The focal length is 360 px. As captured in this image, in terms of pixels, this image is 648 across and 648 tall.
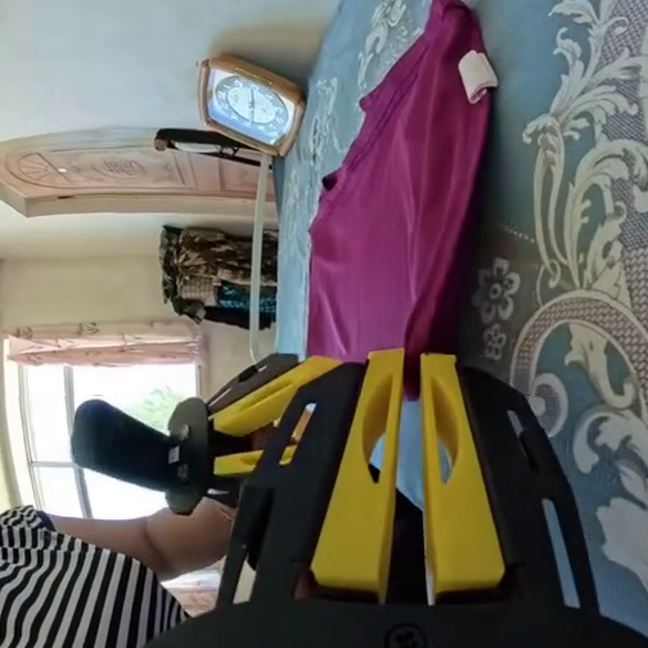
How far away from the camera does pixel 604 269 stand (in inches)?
5.09

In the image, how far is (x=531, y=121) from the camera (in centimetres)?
17.9

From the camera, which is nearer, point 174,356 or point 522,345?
point 522,345

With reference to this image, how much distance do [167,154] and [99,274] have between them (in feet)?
7.17

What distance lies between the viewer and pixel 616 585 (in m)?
0.09

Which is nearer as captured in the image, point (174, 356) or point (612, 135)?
point (612, 135)

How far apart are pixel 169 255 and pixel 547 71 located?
3.06 metres

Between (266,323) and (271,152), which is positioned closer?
(271,152)

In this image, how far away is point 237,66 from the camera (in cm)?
102.8

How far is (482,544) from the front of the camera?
0.06m

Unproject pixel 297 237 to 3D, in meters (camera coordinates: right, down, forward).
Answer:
(-0.085, -0.261, 1.088)

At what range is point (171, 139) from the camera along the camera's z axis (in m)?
1.56

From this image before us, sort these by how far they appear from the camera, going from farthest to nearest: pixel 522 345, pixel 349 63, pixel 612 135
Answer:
pixel 349 63 > pixel 522 345 > pixel 612 135

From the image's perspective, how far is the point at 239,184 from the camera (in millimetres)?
2353

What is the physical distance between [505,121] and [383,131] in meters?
0.23

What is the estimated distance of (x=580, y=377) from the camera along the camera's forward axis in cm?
13.8

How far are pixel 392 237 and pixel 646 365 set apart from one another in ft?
0.95

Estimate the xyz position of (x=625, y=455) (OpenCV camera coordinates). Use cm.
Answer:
(12.4, 5.3, 10.7)

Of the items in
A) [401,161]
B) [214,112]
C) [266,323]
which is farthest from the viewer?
[266,323]

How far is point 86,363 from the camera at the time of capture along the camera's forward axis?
3396 millimetres

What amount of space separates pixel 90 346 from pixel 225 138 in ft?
9.43

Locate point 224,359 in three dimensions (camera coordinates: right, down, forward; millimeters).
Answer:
(-1044, 347, 3712)

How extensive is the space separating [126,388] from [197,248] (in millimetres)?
1880
